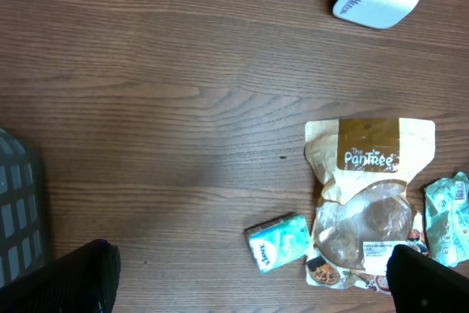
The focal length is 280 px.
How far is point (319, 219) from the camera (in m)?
0.37
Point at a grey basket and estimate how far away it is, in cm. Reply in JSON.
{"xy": [10, 252], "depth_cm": 23.2}
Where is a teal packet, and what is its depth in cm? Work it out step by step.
Position in the image: (452, 233)
Endpoints: (442, 179), (459, 262)
Apparent size = sqrt((459 - 442)**2 + (262 - 179)**2) = 85 px
True size ~ 11.6 cm
Depth = focal length * true size / apparent size = 280 * 11.6 / 85 = 38.2 cm
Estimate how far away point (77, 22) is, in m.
0.32
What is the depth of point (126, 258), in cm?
34.5
